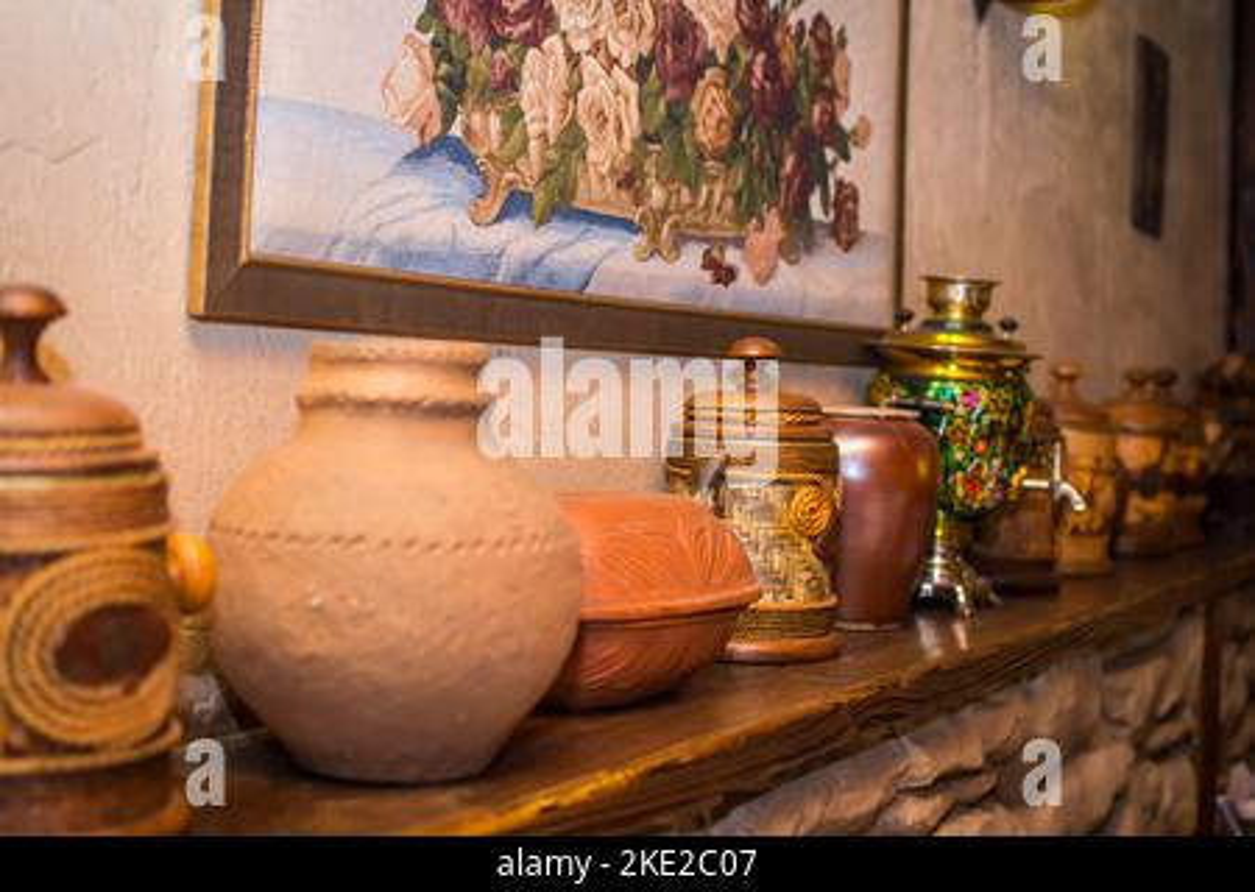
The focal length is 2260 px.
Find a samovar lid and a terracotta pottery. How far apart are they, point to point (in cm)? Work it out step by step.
Samovar lid: pixel (955, 324), depth ≈ 212.5 cm
Terracotta pottery: pixel (391, 575), depth ≈ 131.3 cm
Offset in the image plane ≈ 48.5 cm
Depth offset = 212.5 − 131.3 = 81.2 cm
Total distance = √(offset in the image plane² + depth offset²) = √(48.5² + 81.2²) = 94.6 cm
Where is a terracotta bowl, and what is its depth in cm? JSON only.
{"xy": [651, 597], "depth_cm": 153.2}
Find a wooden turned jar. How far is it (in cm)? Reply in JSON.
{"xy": [768, 503], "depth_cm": 174.8}
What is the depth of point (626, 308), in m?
1.82
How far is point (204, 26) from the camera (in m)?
1.48
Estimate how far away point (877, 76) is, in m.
2.21
